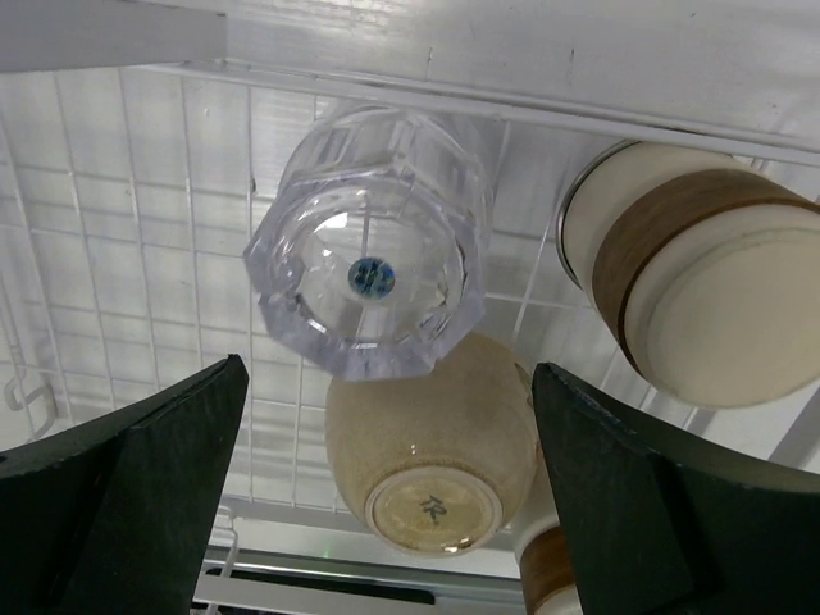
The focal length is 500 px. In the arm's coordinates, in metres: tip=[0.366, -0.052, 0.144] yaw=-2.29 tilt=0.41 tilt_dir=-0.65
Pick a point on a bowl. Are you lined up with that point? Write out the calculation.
Bowl: at (429, 449)
Spot straight below the gripper: (388, 367)
Gap right in the picture ≈ 0.013 m
Gap up in the picture ≈ -0.060 m
Picture right, in the arm's axes = (cos(yaw), sin(yaw)) = (cos(-2.29), sin(-2.29)) = (-0.659, -0.752)
Picture up, in the arm's axes = (-sin(yaw), cos(yaw)) = (0.752, -0.659)
Move = gap right × picture right + gap up × picture up = 0.013 × (-0.659, -0.752) + (-0.060) × (0.752, -0.659) = (-0.054, 0.030) m
Goal = tip + move = (0.366, -0.052) + (-0.054, 0.030) = (0.312, -0.022) m
Length of the move = √((-0.054)² + 0.030²) = 0.062 m
Lined up (within 0.02 m)? 0.062 ≥ 0.02, so no
